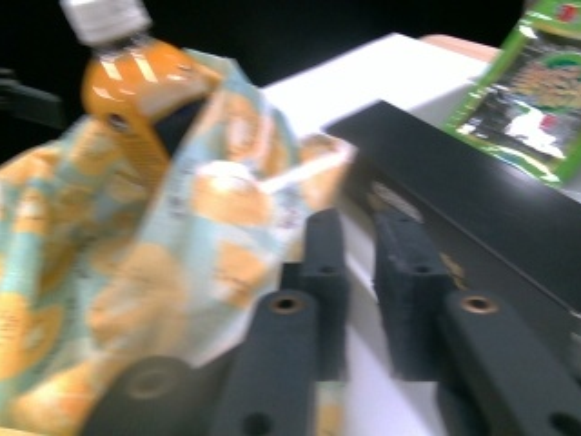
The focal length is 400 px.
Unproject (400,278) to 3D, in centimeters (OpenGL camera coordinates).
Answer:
(2.1, -1.2, -7.4)

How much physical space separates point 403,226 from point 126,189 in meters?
0.23

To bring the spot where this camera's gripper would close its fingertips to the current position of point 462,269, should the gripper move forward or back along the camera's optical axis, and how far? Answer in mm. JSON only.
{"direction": "forward", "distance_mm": 63}

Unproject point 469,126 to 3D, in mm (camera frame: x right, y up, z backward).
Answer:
(133, 68, -282)

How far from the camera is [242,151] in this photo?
0.658 feet

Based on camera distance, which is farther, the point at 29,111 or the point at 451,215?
the point at 29,111

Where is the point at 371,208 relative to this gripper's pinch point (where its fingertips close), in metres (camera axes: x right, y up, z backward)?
(0.031, 0.012, -0.123)

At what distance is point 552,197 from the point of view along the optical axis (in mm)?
163

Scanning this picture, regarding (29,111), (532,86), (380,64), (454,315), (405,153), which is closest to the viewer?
(454,315)

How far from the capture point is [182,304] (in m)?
0.14

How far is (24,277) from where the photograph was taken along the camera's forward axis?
9.02 inches

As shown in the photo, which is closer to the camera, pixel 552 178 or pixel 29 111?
pixel 552 178

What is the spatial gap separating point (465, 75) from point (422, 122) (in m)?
0.20

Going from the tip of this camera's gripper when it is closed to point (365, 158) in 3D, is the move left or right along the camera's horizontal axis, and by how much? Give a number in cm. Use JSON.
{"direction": "right", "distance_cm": 2.6}

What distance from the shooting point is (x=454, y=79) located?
1.265 feet

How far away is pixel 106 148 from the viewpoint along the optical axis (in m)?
0.27

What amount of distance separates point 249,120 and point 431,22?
141.0 centimetres

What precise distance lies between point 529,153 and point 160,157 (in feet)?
0.73

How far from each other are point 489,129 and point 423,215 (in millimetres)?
127

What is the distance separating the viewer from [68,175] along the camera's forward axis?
26.9cm

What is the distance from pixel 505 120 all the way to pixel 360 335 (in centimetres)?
18.2

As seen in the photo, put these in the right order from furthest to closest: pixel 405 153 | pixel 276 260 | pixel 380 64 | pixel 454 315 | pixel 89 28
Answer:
pixel 380 64 > pixel 405 153 > pixel 89 28 > pixel 276 260 > pixel 454 315

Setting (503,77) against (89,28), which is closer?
(89,28)

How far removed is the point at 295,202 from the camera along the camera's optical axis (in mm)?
170

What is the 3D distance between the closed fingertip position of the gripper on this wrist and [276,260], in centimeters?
4.8

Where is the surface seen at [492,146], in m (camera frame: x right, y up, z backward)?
(0.140, 0.050, -0.262)

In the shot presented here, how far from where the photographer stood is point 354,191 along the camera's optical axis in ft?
0.81
